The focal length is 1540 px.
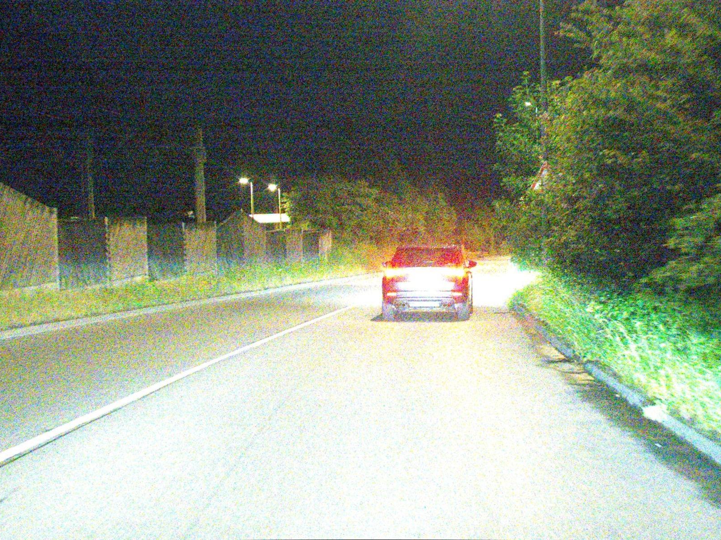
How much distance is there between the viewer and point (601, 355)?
1922 cm

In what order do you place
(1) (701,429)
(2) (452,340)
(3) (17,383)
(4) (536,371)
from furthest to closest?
(2) (452,340) → (4) (536,371) → (3) (17,383) → (1) (701,429)

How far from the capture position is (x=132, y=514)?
342 inches

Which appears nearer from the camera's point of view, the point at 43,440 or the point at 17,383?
the point at 43,440

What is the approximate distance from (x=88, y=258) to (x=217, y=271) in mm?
12795

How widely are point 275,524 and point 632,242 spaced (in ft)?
38.3

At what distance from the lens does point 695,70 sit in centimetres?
1449

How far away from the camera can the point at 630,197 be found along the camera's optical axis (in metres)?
16.4

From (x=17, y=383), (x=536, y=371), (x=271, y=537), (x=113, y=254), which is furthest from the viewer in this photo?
(x=113, y=254)

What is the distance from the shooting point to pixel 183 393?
15.7 m

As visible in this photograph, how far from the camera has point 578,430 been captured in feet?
42.3

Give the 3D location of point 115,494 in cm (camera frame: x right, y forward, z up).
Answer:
(-150, 941, -136)

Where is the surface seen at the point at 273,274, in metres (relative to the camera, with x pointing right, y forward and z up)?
(-2.85, 50.65, -0.16)

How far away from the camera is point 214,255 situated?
151ft

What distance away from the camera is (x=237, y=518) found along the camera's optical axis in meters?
8.62

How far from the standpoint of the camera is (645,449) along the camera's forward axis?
1174 centimetres

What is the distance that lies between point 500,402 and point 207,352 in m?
7.56

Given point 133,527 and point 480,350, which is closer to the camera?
point 133,527

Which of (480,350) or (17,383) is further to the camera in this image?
(480,350)

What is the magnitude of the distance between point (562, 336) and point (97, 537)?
54.9 feet

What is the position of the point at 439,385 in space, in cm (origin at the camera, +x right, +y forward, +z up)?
(86, 1697, -126)

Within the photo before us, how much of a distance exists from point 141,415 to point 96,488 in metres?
4.15

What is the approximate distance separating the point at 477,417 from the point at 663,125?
10.8 ft
